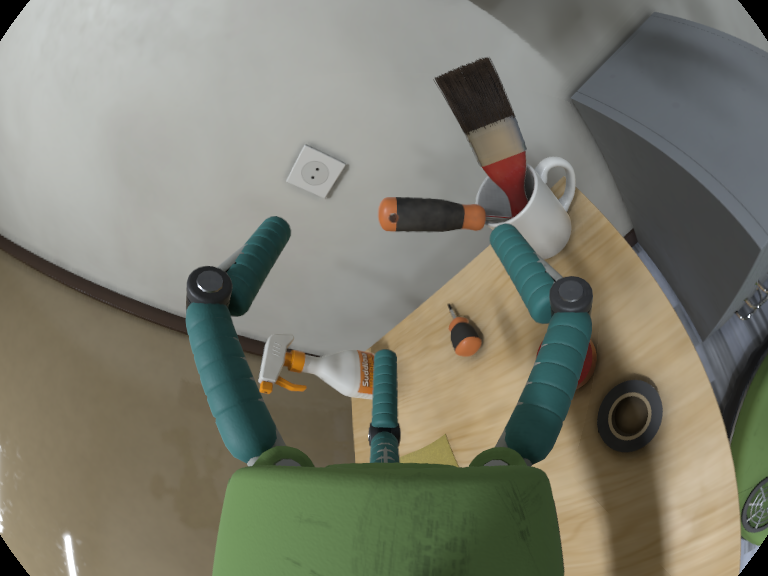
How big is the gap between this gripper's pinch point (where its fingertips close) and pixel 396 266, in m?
0.55

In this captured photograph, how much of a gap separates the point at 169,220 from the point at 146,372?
48.9 centimetres

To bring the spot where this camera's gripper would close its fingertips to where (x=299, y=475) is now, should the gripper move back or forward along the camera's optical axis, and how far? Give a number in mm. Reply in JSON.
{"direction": "back", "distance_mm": 97}

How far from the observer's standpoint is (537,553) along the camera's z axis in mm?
24

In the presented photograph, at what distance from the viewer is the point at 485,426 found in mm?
284

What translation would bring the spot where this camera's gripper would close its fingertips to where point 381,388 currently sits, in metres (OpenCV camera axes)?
(-0.004, 0.057, 0.012)

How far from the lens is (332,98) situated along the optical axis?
363mm

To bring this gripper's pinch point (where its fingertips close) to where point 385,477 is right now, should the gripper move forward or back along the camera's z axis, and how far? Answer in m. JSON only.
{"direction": "back", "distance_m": 0.098}

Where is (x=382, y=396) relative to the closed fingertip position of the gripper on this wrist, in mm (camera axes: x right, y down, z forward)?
(-3, 60, 8)

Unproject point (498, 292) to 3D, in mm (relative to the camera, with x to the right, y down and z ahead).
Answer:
(149, 6, 336)

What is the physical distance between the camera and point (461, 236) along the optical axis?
62.0cm

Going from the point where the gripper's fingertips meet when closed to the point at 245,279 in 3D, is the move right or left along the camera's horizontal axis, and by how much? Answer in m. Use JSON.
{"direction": "left", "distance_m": 0.045}

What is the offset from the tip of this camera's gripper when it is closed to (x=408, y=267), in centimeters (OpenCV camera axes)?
(5.9, -4.9, 55.4)

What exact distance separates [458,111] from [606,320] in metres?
0.24

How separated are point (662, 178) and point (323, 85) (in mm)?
559

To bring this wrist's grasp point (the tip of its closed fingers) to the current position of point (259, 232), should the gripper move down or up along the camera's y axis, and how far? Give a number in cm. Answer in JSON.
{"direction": "up", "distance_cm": 1.8}

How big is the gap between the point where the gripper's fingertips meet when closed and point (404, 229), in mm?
131

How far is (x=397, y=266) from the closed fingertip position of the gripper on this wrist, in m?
0.55

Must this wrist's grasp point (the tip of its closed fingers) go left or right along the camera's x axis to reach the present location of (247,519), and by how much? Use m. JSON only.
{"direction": "left", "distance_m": 0.024}

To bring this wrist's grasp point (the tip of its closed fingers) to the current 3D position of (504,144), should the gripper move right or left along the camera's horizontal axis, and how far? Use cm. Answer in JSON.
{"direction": "right", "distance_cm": 10.7}
